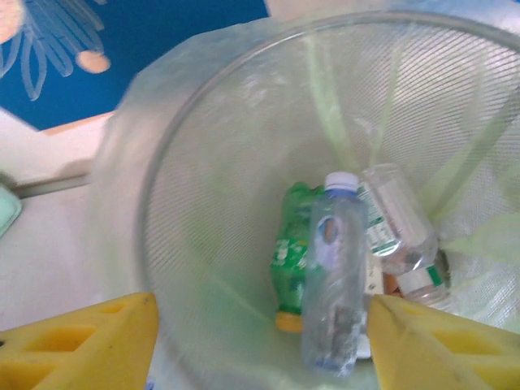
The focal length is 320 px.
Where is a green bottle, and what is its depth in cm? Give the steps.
Position in the image: (288, 266)
Endpoints: (280, 329), (304, 183)
Span in the image = √((304 - 280)² + (329 - 183)²) = 148 px
Actual span ≈ 15.9 cm
Depth = focal length × actual span / span in the image = 320 × 15.9 / 148 = 34.4 cm
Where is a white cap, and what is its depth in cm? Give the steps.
Position in the image: (336, 180)
Endpoints: (326, 179), (357, 183)
Span in the image = √((357 - 326)² + (183 - 179)²) = 31 px
Actual span ≈ 3.1 cm
Depth = focal length × actual span / span in the image = 320 × 3.1 / 31 = 32.0 cm
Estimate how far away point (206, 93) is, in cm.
23.2
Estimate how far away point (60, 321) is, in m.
0.07
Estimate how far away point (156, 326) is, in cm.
9.5
